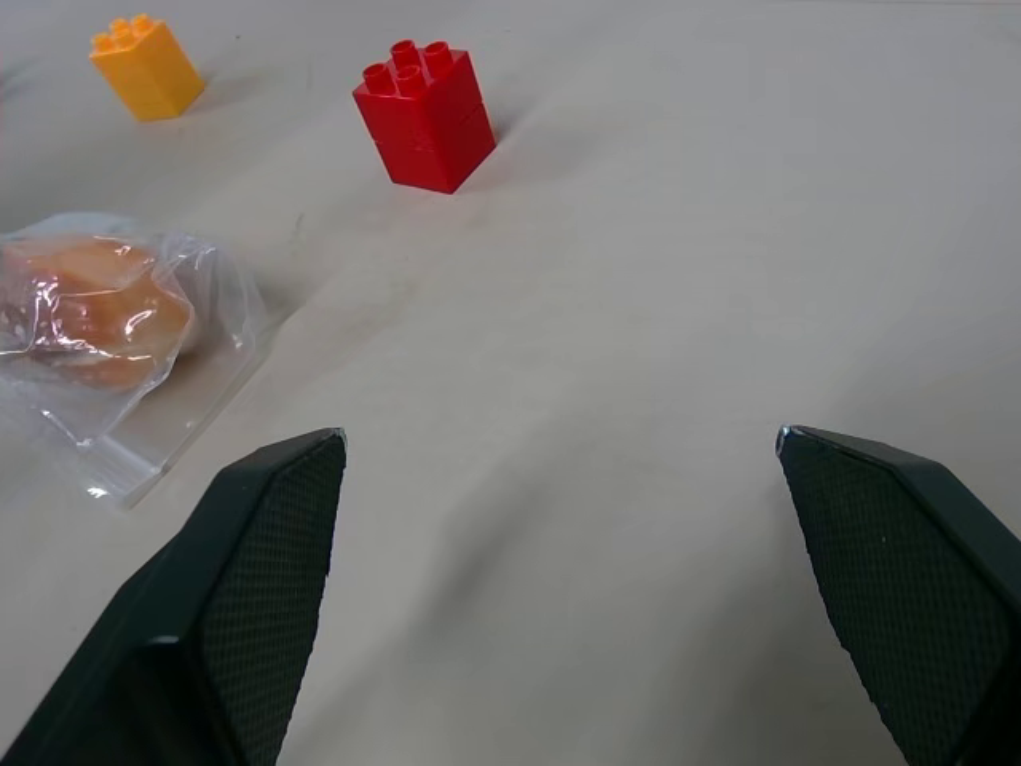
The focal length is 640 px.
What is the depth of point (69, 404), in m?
0.199
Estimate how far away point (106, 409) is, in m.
0.194
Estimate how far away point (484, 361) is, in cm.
17.0
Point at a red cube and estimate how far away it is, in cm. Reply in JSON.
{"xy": [423, 115], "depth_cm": 20.8}
